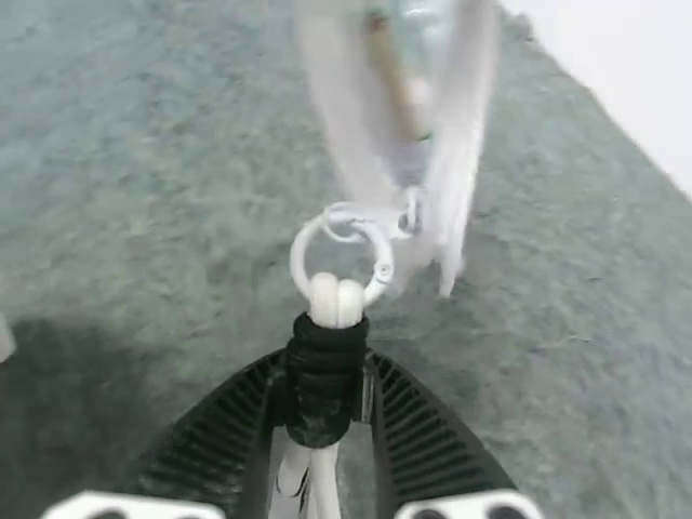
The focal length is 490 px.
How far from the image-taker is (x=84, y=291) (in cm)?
21.4

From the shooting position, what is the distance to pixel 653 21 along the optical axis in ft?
1.338

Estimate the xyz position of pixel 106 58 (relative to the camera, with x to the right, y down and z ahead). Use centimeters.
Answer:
(-14.5, -11.8, 28.6)

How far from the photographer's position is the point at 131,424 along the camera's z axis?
7.64 inches

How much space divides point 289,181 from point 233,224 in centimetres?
4.3

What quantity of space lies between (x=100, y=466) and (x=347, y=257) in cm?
13.7

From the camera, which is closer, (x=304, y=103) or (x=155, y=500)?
(x=155, y=500)

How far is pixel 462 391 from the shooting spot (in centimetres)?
23.9

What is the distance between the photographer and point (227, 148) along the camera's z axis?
0.896ft

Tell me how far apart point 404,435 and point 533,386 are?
178mm

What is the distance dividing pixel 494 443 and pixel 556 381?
5.3 centimetres

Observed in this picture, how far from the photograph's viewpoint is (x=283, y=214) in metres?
0.261

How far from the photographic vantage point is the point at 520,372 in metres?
0.253

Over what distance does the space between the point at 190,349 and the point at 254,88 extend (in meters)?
0.172

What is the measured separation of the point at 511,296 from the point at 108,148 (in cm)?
23.0

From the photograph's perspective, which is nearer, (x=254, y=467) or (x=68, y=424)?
(x=254, y=467)

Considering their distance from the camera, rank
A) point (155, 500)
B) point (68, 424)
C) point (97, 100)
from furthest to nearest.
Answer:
point (97, 100)
point (68, 424)
point (155, 500)

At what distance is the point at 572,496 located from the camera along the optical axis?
0.229 meters

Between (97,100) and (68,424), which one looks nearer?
(68,424)

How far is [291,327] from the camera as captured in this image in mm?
231

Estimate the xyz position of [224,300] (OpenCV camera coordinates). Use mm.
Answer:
(-61, 19, 229)

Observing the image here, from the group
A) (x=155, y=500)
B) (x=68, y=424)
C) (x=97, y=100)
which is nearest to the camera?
(x=155, y=500)

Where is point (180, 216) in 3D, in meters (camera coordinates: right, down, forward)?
(-0.088, -0.022, 0.244)
